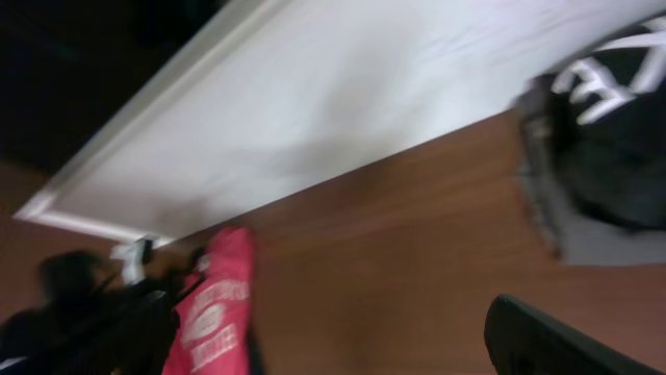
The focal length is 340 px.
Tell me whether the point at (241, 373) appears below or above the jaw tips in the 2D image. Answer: below
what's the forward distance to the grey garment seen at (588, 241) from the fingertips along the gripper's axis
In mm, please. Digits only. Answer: 268
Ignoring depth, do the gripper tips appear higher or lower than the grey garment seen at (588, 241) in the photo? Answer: lower
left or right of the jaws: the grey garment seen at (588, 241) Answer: right
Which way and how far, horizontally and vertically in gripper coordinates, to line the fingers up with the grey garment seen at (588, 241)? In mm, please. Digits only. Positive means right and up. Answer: [308, -154]
